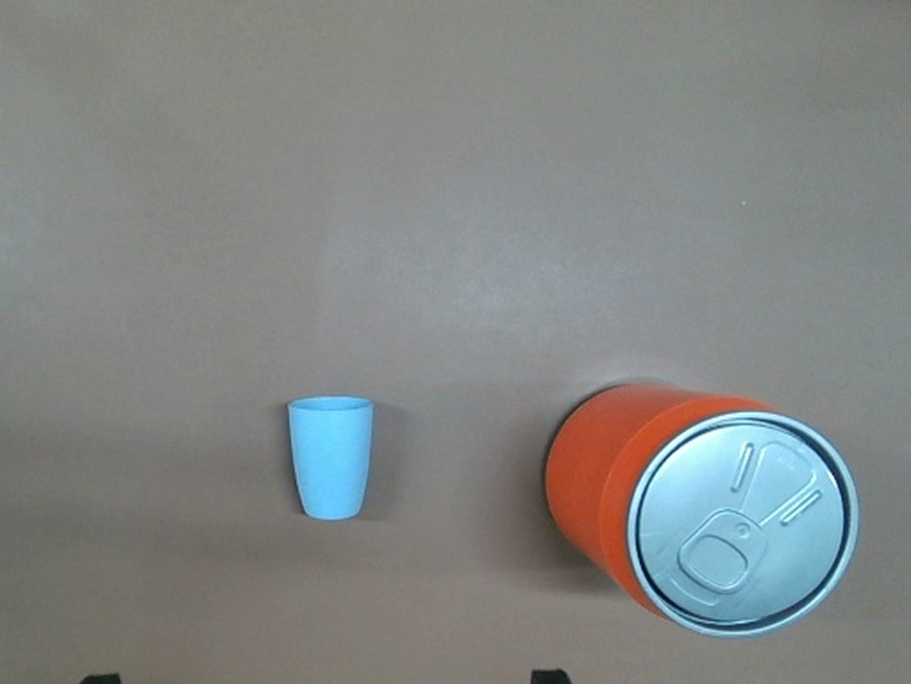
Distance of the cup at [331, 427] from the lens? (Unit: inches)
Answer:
around 24.3 inches
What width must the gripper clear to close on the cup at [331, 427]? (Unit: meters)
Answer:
around 0.069 meters
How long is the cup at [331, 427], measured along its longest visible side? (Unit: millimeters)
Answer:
around 120 millimeters
